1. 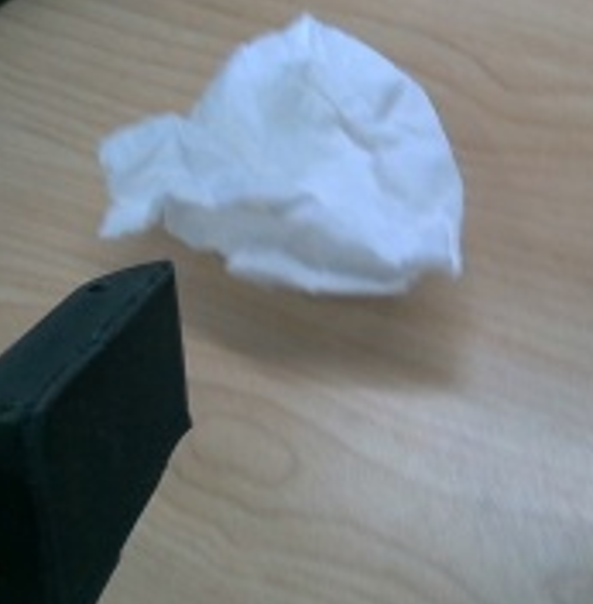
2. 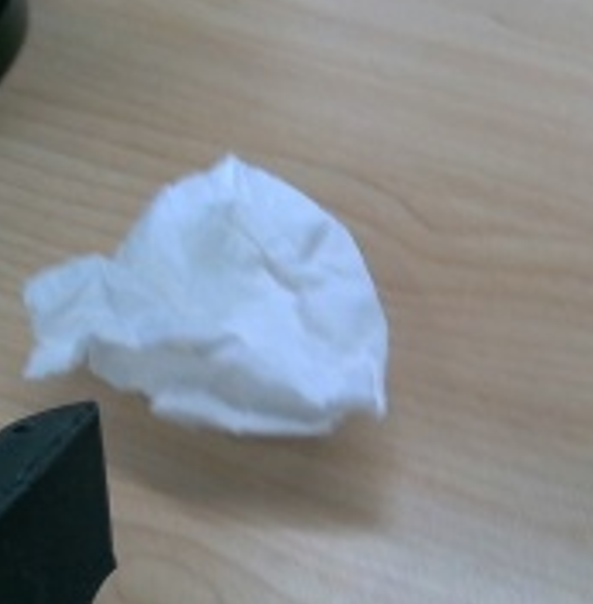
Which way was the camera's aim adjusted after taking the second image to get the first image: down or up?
down
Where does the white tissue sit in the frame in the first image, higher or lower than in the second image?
higher
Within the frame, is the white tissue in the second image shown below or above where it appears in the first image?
below
